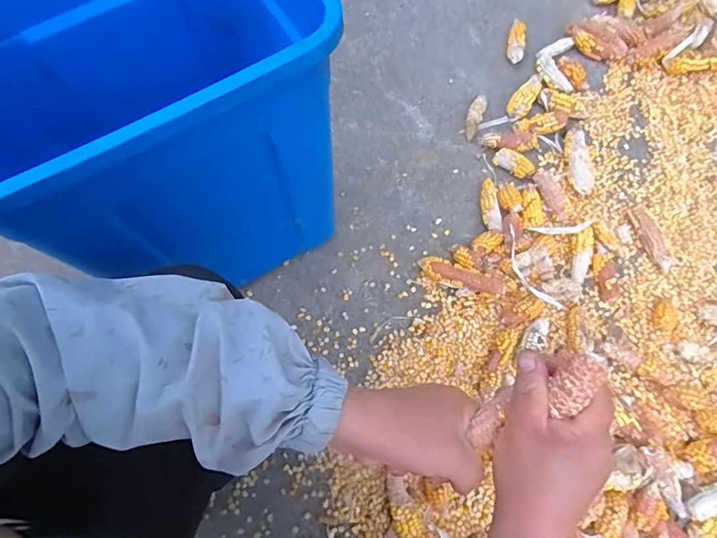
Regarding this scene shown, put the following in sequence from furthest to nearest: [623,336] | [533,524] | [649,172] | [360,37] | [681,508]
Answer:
[360,37] > [649,172] > [623,336] > [681,508] > [533,524]

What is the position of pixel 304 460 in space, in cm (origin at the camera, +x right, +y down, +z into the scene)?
(-8.1, 28.7, 67.4)

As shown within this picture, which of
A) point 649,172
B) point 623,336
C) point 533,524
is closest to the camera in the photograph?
point 533,524

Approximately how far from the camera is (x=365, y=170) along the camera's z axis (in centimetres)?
85.4

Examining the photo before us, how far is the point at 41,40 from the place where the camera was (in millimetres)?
488

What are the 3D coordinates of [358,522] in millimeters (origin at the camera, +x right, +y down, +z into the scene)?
(0, 364, 643)

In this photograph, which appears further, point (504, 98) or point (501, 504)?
point (504, 98)

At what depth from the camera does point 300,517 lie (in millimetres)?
647

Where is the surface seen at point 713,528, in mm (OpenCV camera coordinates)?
(480, 351, 606)

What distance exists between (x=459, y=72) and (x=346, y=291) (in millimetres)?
543

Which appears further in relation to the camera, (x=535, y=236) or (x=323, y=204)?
(x=535, y=236)

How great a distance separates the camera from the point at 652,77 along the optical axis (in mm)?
923

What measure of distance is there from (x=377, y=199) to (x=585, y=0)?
723 millimetres

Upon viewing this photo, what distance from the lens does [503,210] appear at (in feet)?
2.648

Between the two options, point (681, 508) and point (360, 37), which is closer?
point (681, 508)

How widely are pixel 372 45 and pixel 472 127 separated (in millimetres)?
297

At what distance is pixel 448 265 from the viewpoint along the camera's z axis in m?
0.750

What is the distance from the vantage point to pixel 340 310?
75.8 centimetres

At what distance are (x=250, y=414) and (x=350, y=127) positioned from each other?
718 mm

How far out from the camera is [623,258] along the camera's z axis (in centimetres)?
78.4

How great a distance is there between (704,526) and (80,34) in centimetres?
99.7

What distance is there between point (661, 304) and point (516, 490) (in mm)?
620

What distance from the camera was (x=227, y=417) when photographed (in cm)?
27.3
